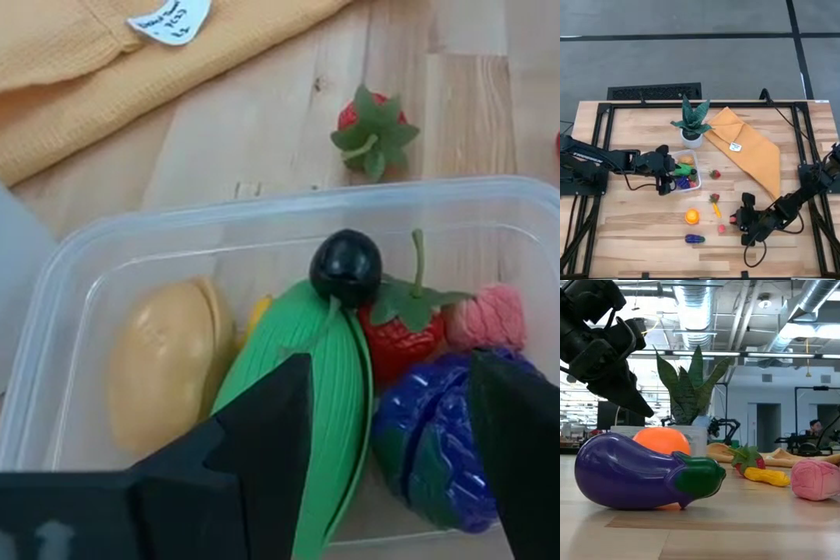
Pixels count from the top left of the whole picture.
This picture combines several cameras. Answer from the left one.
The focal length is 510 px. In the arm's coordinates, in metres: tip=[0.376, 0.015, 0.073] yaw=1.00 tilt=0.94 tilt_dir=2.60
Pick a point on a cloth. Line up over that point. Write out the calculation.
Cloth: pixel (22, 70)
Going straight down, the gripper lands at: (382, 429)
Gap right in the image ≈ -0.178 m
Gap up in the image ≈ 0.196 m
Image right, in the arm's axes = (cos(yaw), sin(yaw)) = (cos(1.00), sin(1.00)) = (0.540, 0.841)
Image up, in the arm's axes = (-sin(yaw), cos(yaw)) = (-0.841, 0.540)
Move = gap right × image right + gap up × image up = -0.178 × (0.540, 0.841) + 0.196 × (-0.841, 0.540) = (-0.261, -0.044) m
New position = tip + move = (0.376, 0.015) + (-0.261, -0.044) = (0.115, -0.029) m
Distance to move = √((-0.261)² + (-0.044)²) = 0.265 m
Lined up before the move (within 0.02 m)? 0.265 ≥ 0.02, so no
